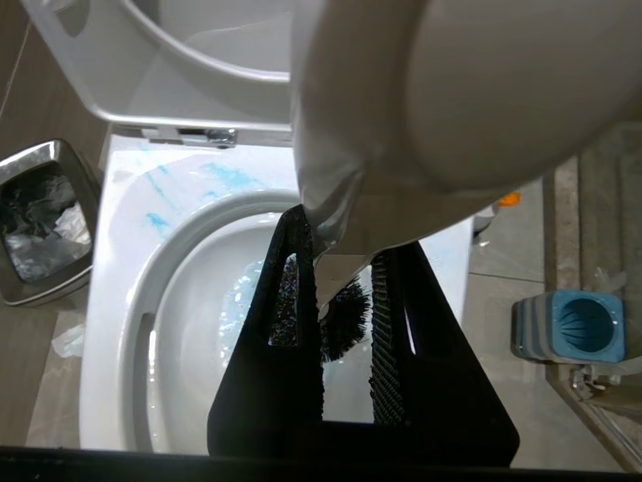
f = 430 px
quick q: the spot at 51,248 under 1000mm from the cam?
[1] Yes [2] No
[1]
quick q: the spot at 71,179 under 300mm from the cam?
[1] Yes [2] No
[2]
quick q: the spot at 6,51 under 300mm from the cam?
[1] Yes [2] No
[2]
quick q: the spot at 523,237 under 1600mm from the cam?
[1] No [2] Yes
[2]
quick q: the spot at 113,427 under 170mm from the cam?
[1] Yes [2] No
[2]
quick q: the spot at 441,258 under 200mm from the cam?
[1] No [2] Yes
[1]
